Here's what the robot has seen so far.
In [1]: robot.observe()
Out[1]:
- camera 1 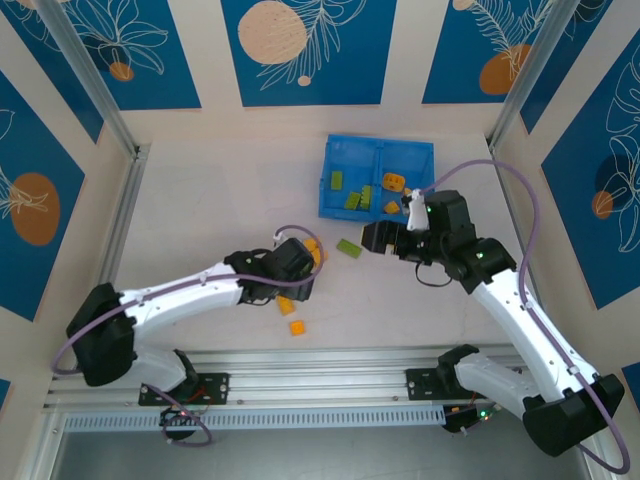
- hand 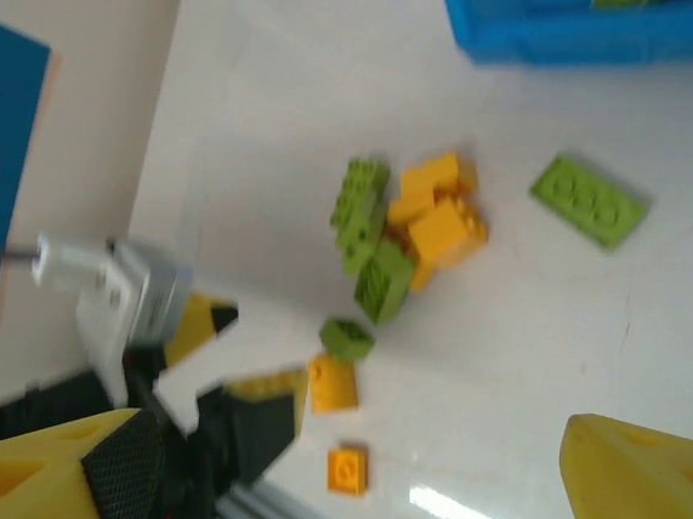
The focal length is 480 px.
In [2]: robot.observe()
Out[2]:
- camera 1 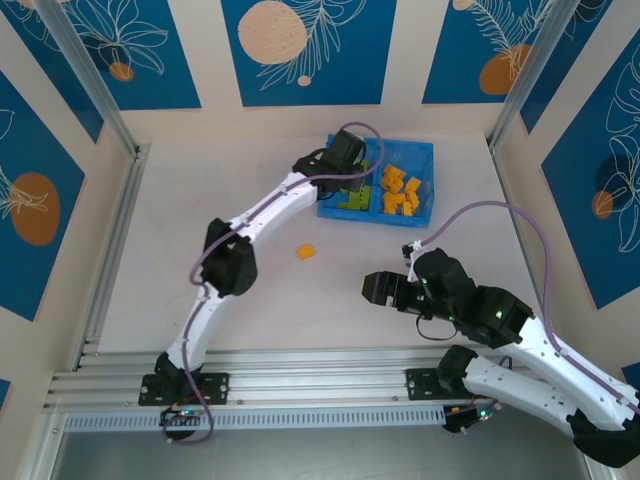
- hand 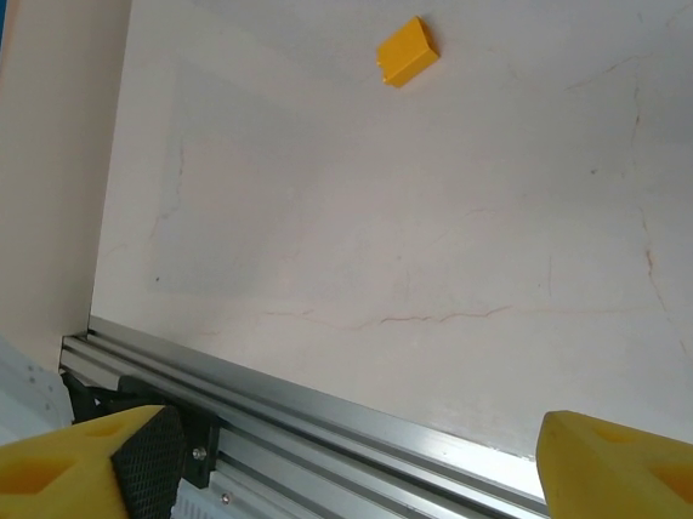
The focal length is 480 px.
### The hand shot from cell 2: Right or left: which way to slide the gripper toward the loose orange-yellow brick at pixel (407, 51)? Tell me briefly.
From what I can see, right.

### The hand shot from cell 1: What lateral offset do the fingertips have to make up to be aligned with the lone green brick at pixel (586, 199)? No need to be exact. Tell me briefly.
Approximately 141 mm right.

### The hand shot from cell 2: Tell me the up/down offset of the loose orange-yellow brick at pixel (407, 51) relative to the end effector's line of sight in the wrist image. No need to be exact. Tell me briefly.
I'd say 54 mm up.

